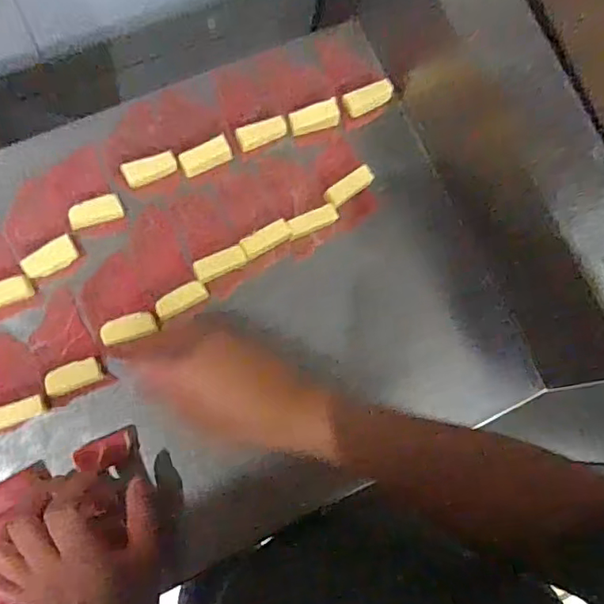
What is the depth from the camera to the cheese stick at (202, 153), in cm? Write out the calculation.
Edge pixels: (181, 168), (229, 145)
True size across the line of sight ≈ 5.1 cm
Size in the image = √((229 - 181)² + (168 - 145)²) = 53 px
Focal length ≈ 540 px
Distance = focal length · true size / size in the image = 540 · 5.1 / 53 = 52.0 cm
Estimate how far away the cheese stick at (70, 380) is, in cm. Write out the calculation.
Edge pixels: (44, 388), (100, 365)
True size across the line of sight ≈ 5.3 cm
Size in the image = √((100 - 44)² + (388 - 365)²) = 61 px
Distance = focal length · true size / size in the image = 540 · 5.3 / 61 = 46.9 cm
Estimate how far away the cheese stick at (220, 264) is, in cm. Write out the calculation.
Edge pixels: (195, 275), (245, 252)
True size across the line of sight ≈ 5.1 cm
Size in the image = √((245 - 195)² + (275 - 252)²) = 55 px
Distance = focal length · true size / size in the image = 540 · 5.1 / 55 = 50.1 cm
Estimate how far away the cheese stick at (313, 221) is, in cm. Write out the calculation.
Edge pixels: (289, 232), (336, 211)
True size across the line of sight ≈ 5.0 cm
Size in the image = √((336 - 289)² + (232 - 211)²) = 51 px
Distance = focal length · true size / size in the image = 540 · 5.0 / 51 = 52.9 cm
